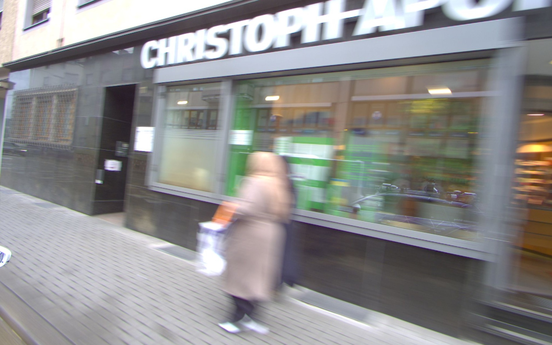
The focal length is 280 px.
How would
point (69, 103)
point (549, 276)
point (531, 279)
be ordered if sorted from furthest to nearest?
point (69, 103) > point (549, 276) > point (531, 279)

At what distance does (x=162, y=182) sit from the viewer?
16.7 feet

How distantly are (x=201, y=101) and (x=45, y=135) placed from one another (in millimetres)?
4642

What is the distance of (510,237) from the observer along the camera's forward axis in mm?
3318

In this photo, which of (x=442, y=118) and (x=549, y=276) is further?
(x=549, y=276)

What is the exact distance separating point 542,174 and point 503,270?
4.41 meters

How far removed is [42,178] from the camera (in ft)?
25.4

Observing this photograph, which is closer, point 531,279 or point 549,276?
point 531,279

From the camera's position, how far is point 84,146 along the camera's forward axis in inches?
258

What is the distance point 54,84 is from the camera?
25.0ft

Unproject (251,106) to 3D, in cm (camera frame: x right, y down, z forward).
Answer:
(-43, -116, 465)

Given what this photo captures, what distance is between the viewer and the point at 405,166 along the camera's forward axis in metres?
3.74

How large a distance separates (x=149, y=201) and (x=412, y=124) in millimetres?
4555

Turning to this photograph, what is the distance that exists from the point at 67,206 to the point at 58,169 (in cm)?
107

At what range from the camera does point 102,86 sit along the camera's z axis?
634 cm

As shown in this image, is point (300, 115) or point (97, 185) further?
point (97, 185)

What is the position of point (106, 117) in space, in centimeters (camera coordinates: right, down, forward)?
(-388, -136, 643)

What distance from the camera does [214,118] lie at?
7098 millimetres

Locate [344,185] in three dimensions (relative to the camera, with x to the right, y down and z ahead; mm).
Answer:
(994, 75, 4192)

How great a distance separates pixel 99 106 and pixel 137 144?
1.79 metres

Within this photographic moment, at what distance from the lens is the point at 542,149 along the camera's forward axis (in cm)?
627

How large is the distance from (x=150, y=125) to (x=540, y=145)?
8.32m

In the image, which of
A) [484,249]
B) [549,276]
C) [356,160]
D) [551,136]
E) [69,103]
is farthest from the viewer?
[69,103]
